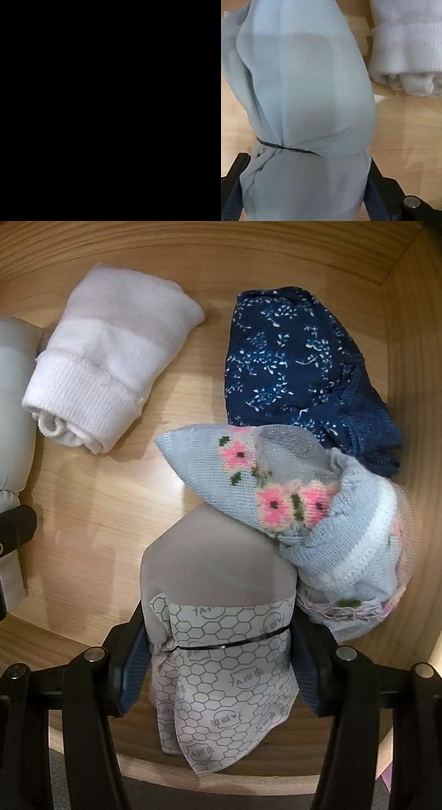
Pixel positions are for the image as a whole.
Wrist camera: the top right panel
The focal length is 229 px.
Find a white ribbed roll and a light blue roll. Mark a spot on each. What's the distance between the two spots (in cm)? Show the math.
White ribbed roll: at (418, 18), depth ~ 8.5 cm
Light blue roll: at (299, 62), depth ~ 8.7 cm
Offset in the image plane ~ 5.4 cm
Depth offset = 8.7 - 8.5 = 0.2 cm
Distance = sqrt(offset in the image plane**2 + depth offset**2) = sqrt(5.4**2 + 0.2**2) = 5.4 cm
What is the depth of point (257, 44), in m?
0.086
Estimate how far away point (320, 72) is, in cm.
8.8
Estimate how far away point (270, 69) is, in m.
0.087
